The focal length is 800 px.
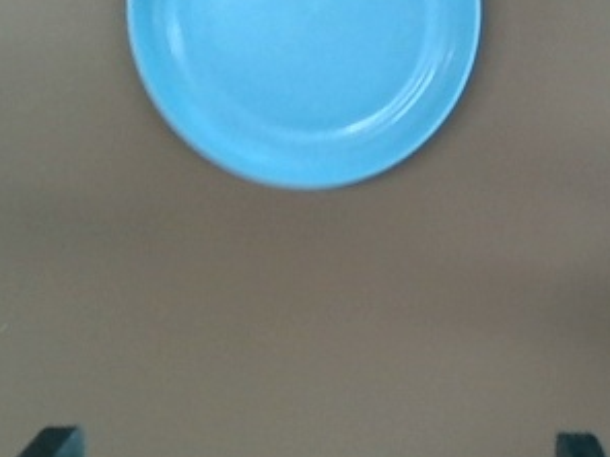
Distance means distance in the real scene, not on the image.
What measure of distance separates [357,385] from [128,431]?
15.8cm

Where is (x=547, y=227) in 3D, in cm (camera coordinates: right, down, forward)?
(15.1, -0.1, 48.7)

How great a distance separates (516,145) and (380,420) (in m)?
0.20

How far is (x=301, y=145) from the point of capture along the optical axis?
48.3 cm

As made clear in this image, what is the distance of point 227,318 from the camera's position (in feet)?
1.74

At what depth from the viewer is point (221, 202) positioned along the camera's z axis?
19.95 inches

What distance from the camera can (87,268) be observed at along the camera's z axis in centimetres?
53.0

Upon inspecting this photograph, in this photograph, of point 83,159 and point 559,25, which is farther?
point 83,159

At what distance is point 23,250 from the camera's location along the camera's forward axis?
53.1 centimetres

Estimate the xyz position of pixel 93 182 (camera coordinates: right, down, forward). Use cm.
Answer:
(-13.1, -3.0, 51.2)

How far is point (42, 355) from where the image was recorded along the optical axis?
551 millimetres

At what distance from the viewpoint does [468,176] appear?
1.586 ft

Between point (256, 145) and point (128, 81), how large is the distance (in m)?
0.09

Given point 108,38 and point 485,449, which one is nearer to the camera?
point 108,38

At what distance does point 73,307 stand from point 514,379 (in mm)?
291

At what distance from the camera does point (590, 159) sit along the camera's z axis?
472mm

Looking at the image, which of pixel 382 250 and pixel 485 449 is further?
pixel 485 449
